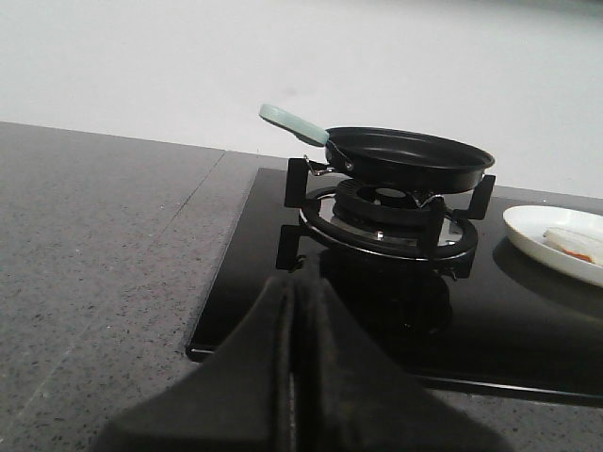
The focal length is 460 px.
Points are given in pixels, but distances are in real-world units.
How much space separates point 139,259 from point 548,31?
64.8 cm

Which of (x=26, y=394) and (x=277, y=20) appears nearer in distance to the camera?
(x=26, y=394)

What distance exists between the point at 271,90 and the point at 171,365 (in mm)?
527

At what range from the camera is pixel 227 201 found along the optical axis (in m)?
0.50

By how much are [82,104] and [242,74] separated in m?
0.25

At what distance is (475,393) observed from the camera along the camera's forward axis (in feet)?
0.83

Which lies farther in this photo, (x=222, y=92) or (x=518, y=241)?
(x=222, y=92)

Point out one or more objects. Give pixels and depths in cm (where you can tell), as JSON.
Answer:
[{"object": "plate", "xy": [527, 229]}, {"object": "hob", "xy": [250, 292], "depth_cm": 31.8}, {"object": "egg", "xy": [575, 241], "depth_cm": 45.9}, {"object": "pale green handle", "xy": [294, 123], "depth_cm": 36.0}]

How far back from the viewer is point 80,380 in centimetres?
22.4

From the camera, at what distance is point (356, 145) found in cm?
50.5

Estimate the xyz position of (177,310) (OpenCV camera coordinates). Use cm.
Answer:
(-7.8, 6.6, 29.1)

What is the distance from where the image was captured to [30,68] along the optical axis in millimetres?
686

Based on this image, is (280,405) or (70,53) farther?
(70,53)

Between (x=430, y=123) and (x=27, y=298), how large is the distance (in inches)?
23.56

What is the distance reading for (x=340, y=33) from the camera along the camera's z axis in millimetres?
673

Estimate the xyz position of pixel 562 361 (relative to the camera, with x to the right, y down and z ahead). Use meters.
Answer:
(0.160, 0.096, 0.286)

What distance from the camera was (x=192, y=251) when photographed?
37.3 centimetres

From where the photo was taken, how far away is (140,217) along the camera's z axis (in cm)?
42.5
